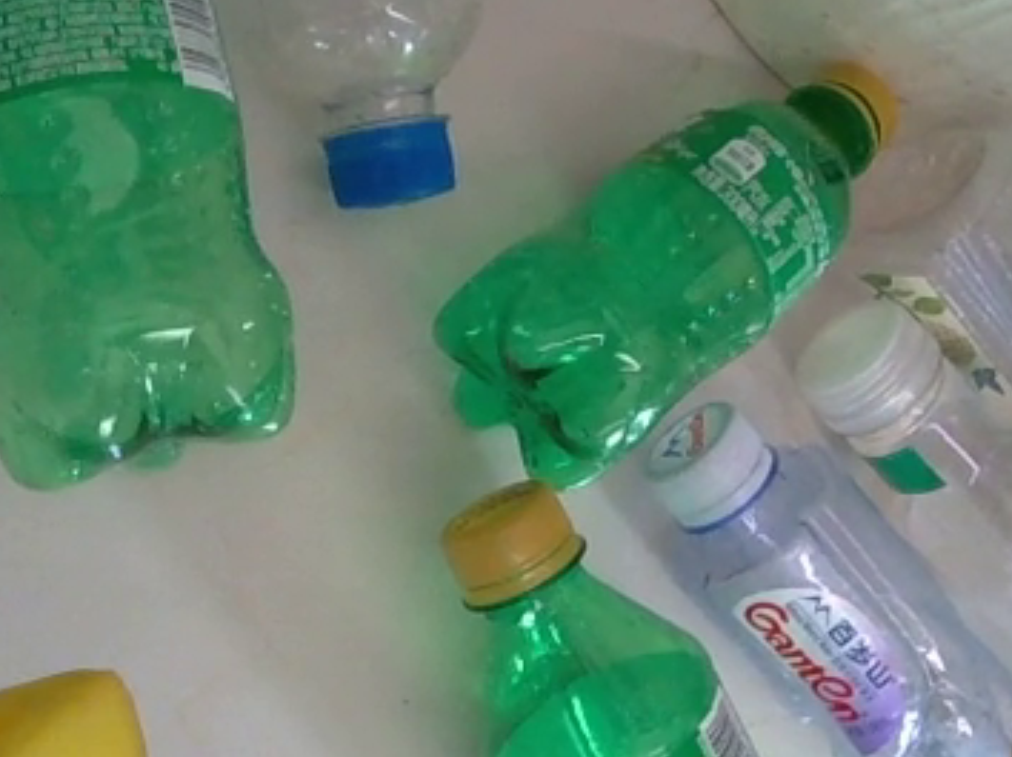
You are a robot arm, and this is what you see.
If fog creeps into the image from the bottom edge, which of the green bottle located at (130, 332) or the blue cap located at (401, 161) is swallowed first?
the green bottle
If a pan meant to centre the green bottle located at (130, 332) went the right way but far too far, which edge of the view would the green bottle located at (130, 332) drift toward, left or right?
right
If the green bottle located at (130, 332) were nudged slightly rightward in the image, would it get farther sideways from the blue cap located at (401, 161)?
no
